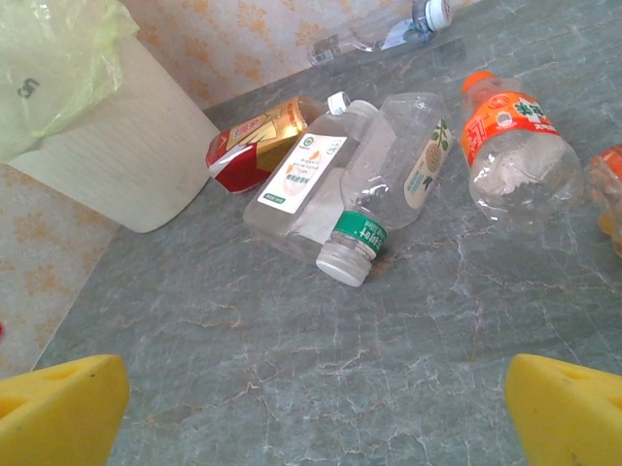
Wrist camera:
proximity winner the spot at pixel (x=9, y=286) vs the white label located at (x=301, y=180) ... the white label located at (x=301, y=180)
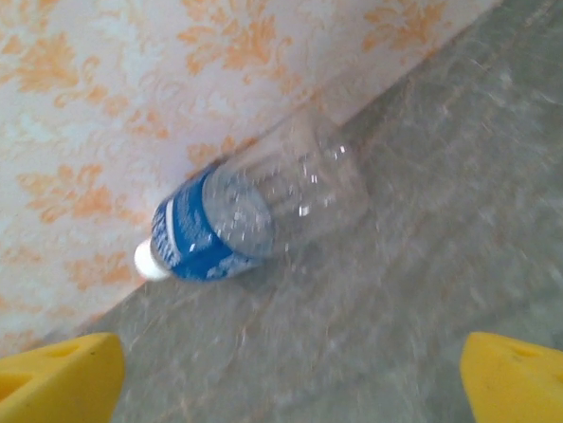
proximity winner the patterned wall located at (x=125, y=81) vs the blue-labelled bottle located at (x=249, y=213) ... the patterned wall
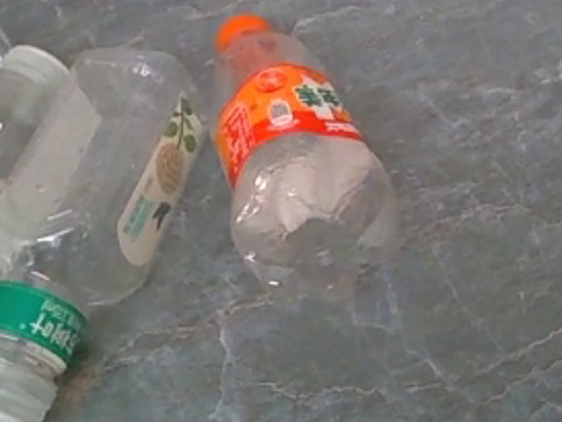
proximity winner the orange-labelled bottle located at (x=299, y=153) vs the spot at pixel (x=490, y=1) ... the orange-labelled bottle located at (x=299, y=153)
